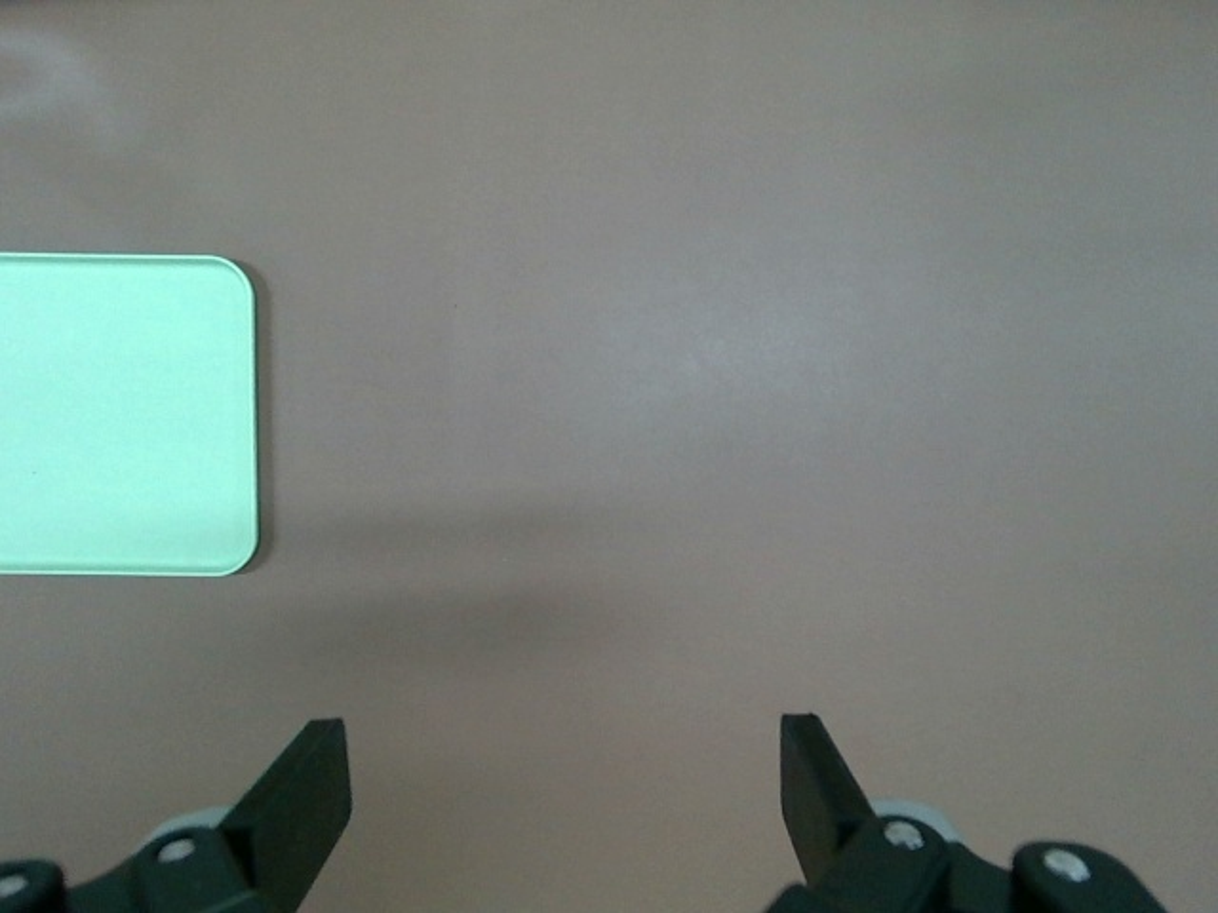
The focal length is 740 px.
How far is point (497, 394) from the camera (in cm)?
61.3
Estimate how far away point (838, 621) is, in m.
0.62
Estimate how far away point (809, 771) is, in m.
0.12
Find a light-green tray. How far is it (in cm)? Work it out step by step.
Location: (128, 417)
Opposite edges: (128, 257), (128, 573)
Span in pixels = 573 − 257 = 316 px
True span ≈ 26.4 cm
Distance = focal length × true span ÷ span in pixels = 740 × 26.4 ÷ 316 = 61.8 cm
